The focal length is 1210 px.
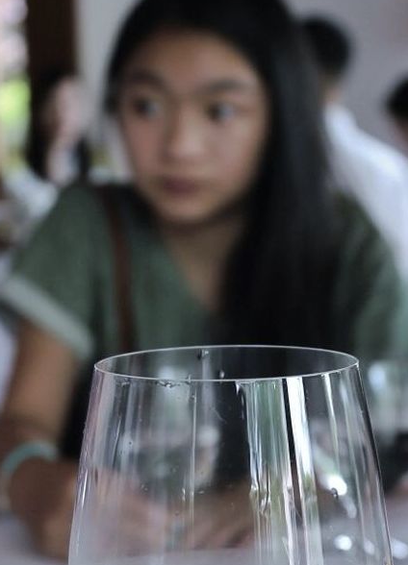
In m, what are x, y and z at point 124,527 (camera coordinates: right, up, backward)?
(-0.03, -0.08, -0.39)

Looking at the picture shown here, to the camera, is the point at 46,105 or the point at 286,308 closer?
the point at 286,308

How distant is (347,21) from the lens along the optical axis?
16.7 ft

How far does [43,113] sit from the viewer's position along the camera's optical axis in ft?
15.8

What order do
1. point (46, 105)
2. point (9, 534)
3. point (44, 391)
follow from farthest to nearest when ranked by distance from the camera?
point (46, 105), point (44, 391), point (9, 534)

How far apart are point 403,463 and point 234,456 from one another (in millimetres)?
591

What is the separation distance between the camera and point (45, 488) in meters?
1.01

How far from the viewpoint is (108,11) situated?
17.5ft

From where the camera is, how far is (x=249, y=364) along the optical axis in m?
0.45

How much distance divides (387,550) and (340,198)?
124 cm

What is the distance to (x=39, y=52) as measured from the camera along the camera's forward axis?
210 inches

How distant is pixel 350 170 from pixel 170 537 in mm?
2649

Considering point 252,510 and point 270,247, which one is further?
point 270,247

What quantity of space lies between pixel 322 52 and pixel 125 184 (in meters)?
1.80

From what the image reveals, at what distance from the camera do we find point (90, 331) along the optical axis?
5.18ft

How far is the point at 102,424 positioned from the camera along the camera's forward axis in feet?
1.32

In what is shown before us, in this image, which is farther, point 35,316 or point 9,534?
point 35,316

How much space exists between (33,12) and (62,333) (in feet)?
13.3

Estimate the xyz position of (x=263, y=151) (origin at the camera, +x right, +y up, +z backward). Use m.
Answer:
(0.07, 0.16, -1.54)

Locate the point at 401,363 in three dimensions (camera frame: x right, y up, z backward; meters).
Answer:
(0.16, -0.07, -0.99)

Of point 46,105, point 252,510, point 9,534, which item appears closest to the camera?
point 252,510

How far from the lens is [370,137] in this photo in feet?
16.8

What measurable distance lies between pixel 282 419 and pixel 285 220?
46.4 inches
